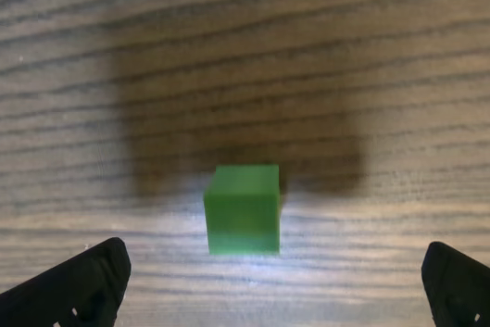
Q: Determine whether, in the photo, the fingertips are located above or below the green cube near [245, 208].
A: below
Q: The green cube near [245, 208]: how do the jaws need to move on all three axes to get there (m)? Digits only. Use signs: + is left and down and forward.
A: (+0.011, -0.009, +0.013)
